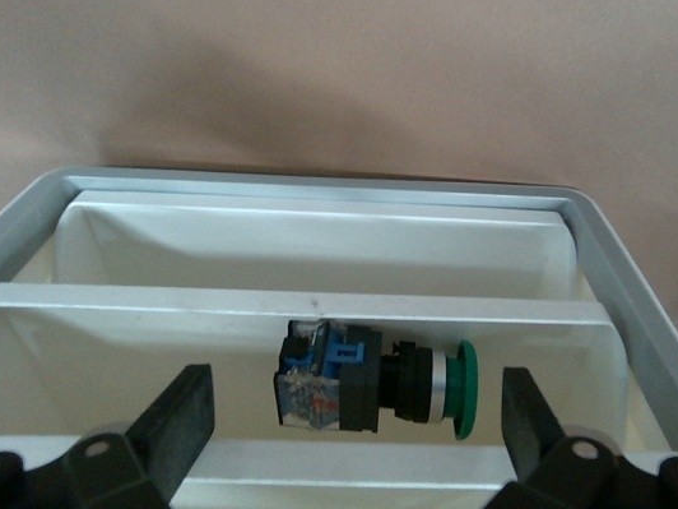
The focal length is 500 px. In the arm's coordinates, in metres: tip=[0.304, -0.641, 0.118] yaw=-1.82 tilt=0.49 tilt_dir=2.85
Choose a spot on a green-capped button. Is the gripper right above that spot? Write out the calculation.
Green-capped button: at (377, 383)
Where the gripper would land: (357, 395)
Gap right in the picture ≈ 0.006 m
Gap up in the picture ≈ -0.015 m, ignoring height (the point only appears above the landing spot because of the viewpoint)
Picture right, in the arm's axes = (cos(yaw), sin(yaw)) = (cos(-1.82), sin(-1.82)) = (-0.247, -0.969)
Picture up, in the arm's axes = (-sin(yaw), cos(yaw)) = (0.969, -0.247)
Move = gap right × picture right + gap up × picture up = 0.006 × (-0.247, -0.969) + (-0.015) × (0.969, -0.247) = (-0.016, -0.002) m
New position = tip + move = (0.304, -0.641) + (-0.016, -0.002) = (0.288, -0.643) m
Distance to move = √((-0.016)² + (-0.002)²) = 0.016 m
Lined up (within 0.02 m)? 0.016 < 0.02, so yes
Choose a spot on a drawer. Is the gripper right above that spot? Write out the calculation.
Drawer: at (323, 280)
Where the gripper would land: (357, 395)
Gap right in the picture ≈ -0.028 m
Gap up in the picture ≈ -0.039 m, ignoring height (the point only appears above the landing spot because of the viewpoint)
Picture right, in the arm's axes = (cos(yaw), sin(yaw)) = (cos(-1.82), sin(-1.82)) = (-0.247, -0.969)
Picture up, in the arm's axes = (-sin(yaw), cos(yaw)) = (0.969, -0.247)
Move = gap right × picture right + gap up × picture up = -0.028 × (-0.247, -0.969) + (-0.039) × (0.969, -0.247) = (-0.031, 0.037) m
New position = tip + move = (0.304, -0.641) + (-0.031, 0.037) = (0.273, -0.604) m
Distance to move = √((-0.031)² + 0.037²) = 0.048 m
Lined up (within 0.02 m)? 0.048 ≥ 0.02, so no
